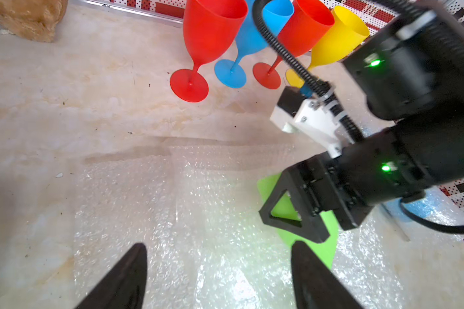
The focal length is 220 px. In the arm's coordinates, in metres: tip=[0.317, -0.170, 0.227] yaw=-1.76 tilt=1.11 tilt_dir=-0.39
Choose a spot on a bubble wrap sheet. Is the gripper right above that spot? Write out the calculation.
Bubble wrap sheet: pixel (180, 201)
Going straight down, the gripper lands at: (151, 278)
Gap right in the image ≈ 0.025 m
Gap up in the image ≈ 0.086 m
Image right, in the arm's axes = (cos(yaw), sin(yaw)) = (cos(-1.76), sin(-1.76)) = (-0.188, -0.982)
Image up, in the arm's axes = (-sin(yaw), cos(yaw)) = (0.982, -0.188)
Move = gap right × image right + gap up × image up = 0.025 × (-0.188, -0.982) + 0.086 × (0.982, -0.188) = (0.080, -0.041) m
Goal = tip + move = (0.317, -0.170) + (0.080, -0.041) = (0.397, -0.211) m
Length of the move = √(0.080² + (-0.041)²) = 0.090 m
Lined up (within 0.02 m)? 0.090 ≥ 0.02, so no
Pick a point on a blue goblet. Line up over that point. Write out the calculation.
Blue goblet: pixel (246, 48)
Going straight down, the gripper lands at: (151, 278)
Gap right in the image ≈ 0.104 m
Gap up in the image ≈ 0.329 m
Image right, in the arm's axes = (cos(yaw), sin(yaw)) = (cos(-1.76), sin(-1.76)) = (-0.188, -0.982)
Image up, in the arm's axes = (-sin(yaw), cos(yaw)) = (0.982, -0.188)
Move = gap right × image right + gap up × image up = 0.104 × (-0.188, -0.982) + 0.329 × (0.982, -0.188) = (0.304, -0.164) m
Goal = tip + move = (0.317, -0.170) + (0.304, -0.164) = (0.621, -0.334) m
Length of the move = √(0.304² + (-0.164)²) = 0.345 m
Lined up to begin with (within 0.02 m)? 0.345 ≥ 0.02, so no
